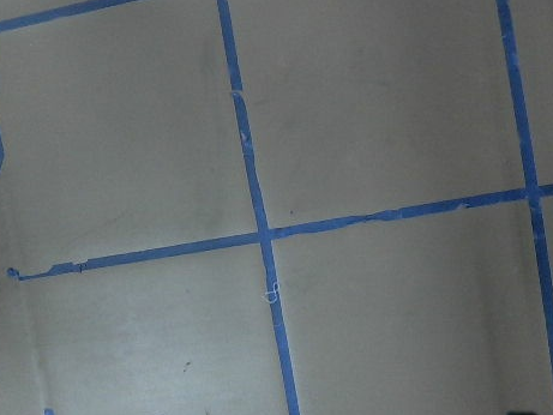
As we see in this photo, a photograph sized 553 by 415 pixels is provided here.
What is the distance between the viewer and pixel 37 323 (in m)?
0.553

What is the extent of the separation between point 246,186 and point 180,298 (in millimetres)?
124

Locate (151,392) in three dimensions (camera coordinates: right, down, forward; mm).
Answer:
(-121, 179, 537)

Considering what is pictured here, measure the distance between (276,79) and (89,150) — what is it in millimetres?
190

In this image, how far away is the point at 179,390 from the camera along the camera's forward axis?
53.3 centimetres

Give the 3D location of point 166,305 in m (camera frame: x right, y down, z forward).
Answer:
(-0.105, 0.093, 0.531)

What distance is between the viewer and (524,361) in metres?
0.480

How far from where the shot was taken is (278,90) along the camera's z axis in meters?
0.505

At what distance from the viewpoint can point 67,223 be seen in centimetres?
54.3

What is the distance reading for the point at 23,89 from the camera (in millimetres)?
544

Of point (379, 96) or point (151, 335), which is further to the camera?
point (151, 335)

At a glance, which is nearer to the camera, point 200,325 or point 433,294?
point 433,294

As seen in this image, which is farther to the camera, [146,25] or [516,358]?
[146,25]

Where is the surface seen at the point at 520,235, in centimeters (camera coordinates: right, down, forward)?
(21.1, 2.4, 47.7)

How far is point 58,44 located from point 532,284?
48.4 centimetres

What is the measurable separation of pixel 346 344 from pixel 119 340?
218 millimetres

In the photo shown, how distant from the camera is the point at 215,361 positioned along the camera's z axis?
1.725ft

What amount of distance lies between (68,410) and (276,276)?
25.1 centimetres

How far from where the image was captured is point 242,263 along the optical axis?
1.697 feet

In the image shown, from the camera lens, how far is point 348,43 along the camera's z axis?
1.618ft

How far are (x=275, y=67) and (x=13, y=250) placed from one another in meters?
0.310
